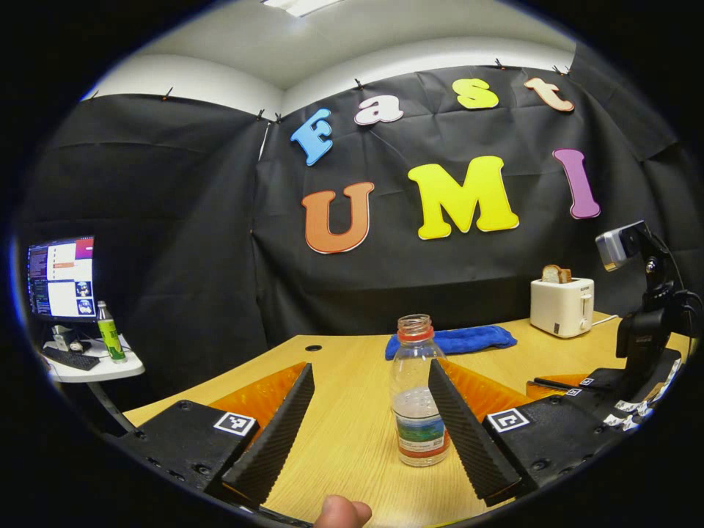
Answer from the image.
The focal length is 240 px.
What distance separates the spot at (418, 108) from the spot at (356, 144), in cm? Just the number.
32.2

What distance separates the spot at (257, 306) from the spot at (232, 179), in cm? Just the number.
65.6

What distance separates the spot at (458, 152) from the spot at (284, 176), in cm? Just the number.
74.1

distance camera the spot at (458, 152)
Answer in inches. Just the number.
25.6

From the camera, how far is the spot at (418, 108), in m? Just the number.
0.743

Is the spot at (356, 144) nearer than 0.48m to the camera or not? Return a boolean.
False

